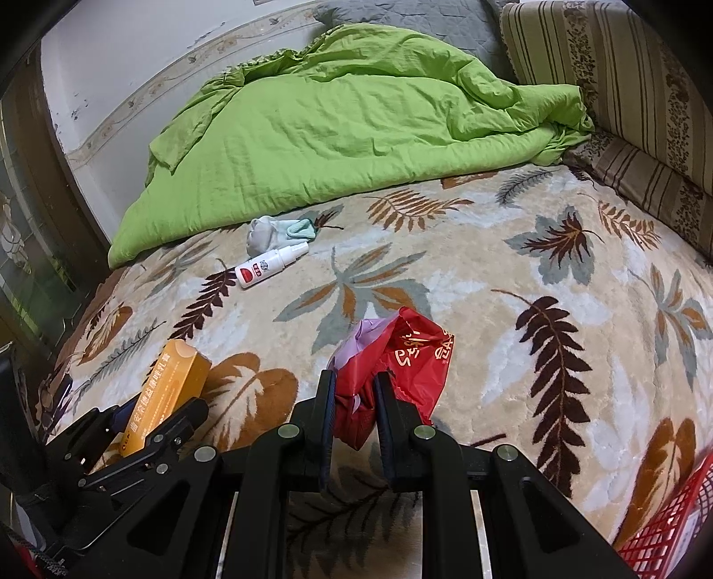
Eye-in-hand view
Q1. What distance separates the surface at (340,491) from the crumpled red plastic bag seen at (401,361)? Answer in a sentence.
A1. The straight-line distance between the surface at (340,491) and the crumpled red plastic bag seen at (401,361) is 9.5 cm.

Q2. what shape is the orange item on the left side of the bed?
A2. rectangular box

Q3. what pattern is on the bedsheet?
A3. leaf print in brown, grey and orange on beige

Q4. Is the crumpled red plastic bag seen at (401,361) more than 5 cm from where the picture was taken?
A4. yep

Q5. Looking at this photo, is the surface at (510,147) or the surface at (172,397) farther from where the picture was taken? Answer in a sentence.
A5. Given the surface at (510,147) and the surface at (172,397), the farther one from the lens is the surface at (510,147).

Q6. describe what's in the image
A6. A black two-fingered gripper is over a bed where a crumpled red bag, an orange box, a white bottle and a small bunched cloth lie in front of a green comforter.

